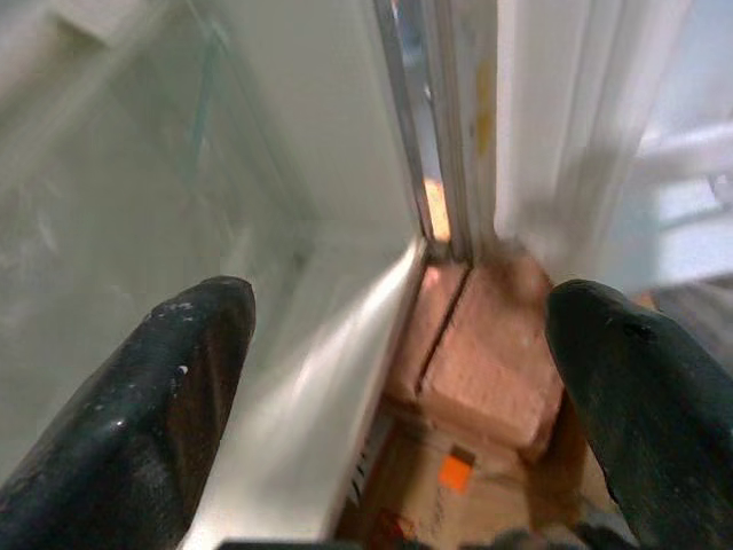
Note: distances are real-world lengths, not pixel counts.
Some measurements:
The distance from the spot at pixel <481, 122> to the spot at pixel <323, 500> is 247 mm.
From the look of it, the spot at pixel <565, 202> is 224 mm from the camera.
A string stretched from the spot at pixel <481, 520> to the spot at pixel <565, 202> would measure 391 mm.
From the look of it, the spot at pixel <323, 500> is 294 mm from the camera.
